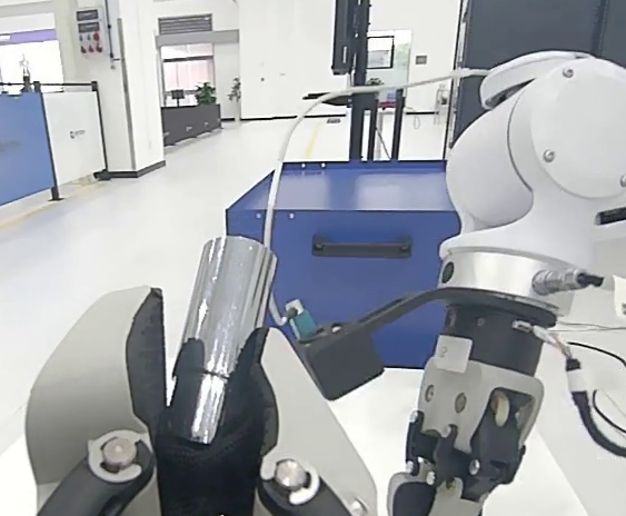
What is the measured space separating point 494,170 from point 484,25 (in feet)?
13.90

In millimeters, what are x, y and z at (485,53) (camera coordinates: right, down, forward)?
(1175, -1400, 4188)

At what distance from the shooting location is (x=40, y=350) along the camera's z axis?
2.09 meters

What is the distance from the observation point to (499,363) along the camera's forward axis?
1.026ft

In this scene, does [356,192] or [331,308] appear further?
[356,192]

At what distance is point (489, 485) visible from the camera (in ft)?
0.99

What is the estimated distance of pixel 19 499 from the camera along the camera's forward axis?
420 millimetres

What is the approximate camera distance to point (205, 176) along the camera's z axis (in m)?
6.44

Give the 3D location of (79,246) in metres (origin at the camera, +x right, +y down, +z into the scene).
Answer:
(-1.676, -0.107, 3.693)

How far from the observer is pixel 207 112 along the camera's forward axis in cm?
830.1

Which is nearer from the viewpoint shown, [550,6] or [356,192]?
[356,192]

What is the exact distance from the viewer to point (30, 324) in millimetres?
2360

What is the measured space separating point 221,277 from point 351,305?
0.70 metres

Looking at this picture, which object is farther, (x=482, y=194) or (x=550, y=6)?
(x=550, y=6)

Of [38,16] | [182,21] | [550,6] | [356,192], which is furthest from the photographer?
[182,21]

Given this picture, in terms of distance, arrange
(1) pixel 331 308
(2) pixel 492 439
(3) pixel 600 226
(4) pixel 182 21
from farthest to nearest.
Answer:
(4) pixel 182 21, (1) pixel 331 308, (3) pixel 600 226, (2) pixel 492 439

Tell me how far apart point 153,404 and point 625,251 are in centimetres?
401.3

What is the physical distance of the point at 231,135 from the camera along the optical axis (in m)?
8.46

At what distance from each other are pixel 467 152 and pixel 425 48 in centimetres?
765.3

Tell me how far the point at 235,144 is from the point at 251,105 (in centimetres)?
94.1

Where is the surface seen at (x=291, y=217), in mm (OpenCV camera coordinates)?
(-32, -59, 812)

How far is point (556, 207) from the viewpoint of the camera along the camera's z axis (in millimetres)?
313

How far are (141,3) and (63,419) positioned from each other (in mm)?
6596
